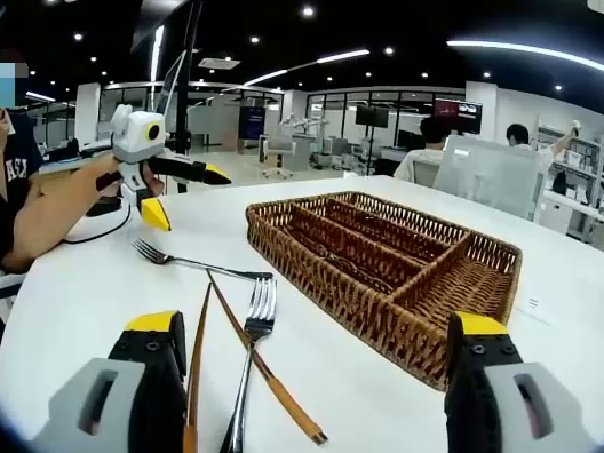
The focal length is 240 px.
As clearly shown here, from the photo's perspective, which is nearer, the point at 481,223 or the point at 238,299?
the point at 238,299

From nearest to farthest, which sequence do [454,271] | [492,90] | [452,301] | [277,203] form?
[452,301], [454,271], [277,203], [492,90]

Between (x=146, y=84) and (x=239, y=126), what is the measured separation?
2.700 metres

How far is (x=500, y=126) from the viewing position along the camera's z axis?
135.26 inches

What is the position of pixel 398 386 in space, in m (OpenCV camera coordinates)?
(0.072, 0.126, 0.147)

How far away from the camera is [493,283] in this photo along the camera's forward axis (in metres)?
0.249

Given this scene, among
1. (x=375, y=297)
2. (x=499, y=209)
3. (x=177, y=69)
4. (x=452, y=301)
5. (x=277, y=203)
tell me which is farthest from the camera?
(x=499, y=209)

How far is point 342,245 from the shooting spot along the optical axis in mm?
315

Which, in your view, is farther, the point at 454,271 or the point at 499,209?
the point at 499,209

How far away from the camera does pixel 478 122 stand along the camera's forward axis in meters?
2.020

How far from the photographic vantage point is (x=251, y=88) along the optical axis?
5069 millimetres

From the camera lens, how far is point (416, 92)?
4.719 metres

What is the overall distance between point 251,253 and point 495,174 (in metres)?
0.928

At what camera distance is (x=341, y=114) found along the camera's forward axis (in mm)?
5300

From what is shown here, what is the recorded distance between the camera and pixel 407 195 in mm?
718

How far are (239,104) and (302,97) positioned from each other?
5.052 ft

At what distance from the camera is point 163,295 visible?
22.4 centimetres

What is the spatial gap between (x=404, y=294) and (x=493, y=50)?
473.2cm

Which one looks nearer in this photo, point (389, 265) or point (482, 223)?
point (389, 265)

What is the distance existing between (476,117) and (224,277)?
300.7 cm

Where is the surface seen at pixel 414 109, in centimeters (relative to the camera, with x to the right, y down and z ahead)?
(268.6, -277.2, 484.8)

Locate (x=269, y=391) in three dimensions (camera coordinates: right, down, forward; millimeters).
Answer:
(-25, 120, 144)

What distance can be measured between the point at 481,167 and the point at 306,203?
805mm
